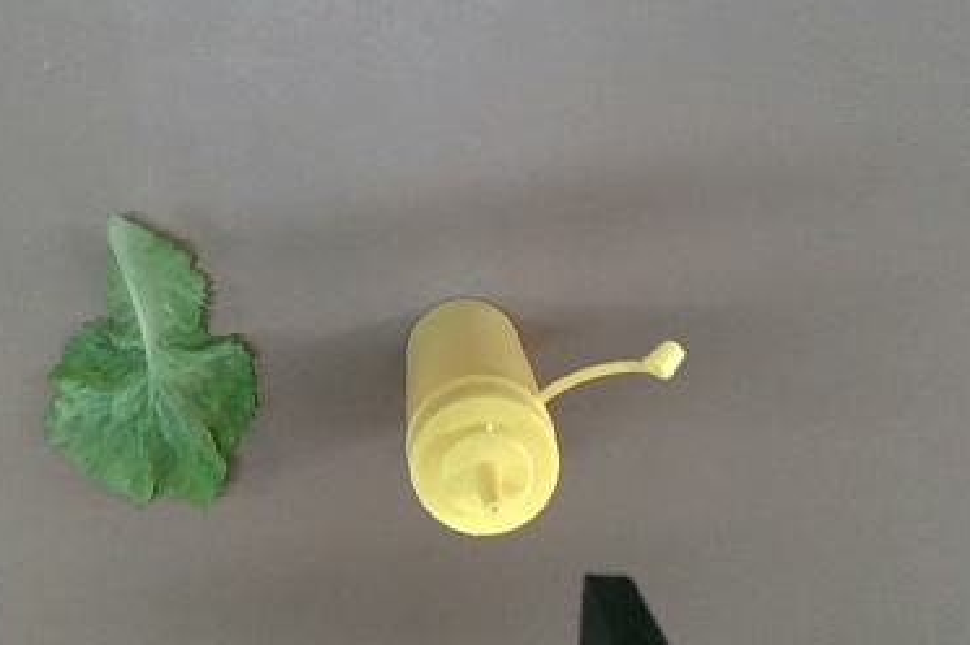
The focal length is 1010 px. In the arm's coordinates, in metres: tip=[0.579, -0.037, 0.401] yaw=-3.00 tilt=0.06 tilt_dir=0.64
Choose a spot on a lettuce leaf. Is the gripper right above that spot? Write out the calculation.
Lettuce leaf: pixel (152, 381)
Spot straight below the gripper: (375, 234)
Offset right in the picture ≈ -0.126 m
Offset up in the picture ≈ -0.081 m
Picture right, in the arm's axes = (cos(yaw), sin(yaw)) = (cos(-3.00), sin(-3.00)) = (-0.990, -0.141)
Picture up, in the arm's axes = (-sin(yaw), cos(yaw)) = (0.141, -0.990)
Move = offset right · picture right + offset up · picture up = -0.126 · (-0.990, -0.141) + (-0.081) · (0.141, -0.990) = (0.113, 0.098) m
Target = tip + move = (0.579, -0.037) + (0.113, 0.098) = (0.692, 0.061) m
Distance to move = √(0.113² + 0.098²) = 0.150 m
Lined up (within 0.02 m)? 0.150 ≥ 0.02, so no
